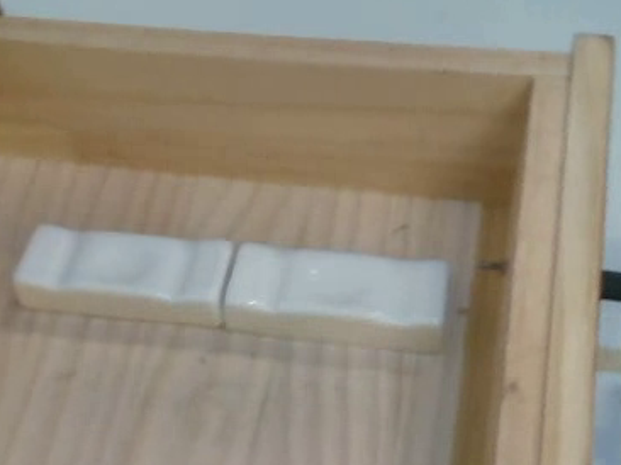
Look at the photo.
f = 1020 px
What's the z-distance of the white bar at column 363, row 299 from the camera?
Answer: 18.9 in.
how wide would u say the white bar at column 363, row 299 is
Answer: 1.7 in.
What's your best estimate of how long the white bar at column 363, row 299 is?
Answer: 4.1 in.
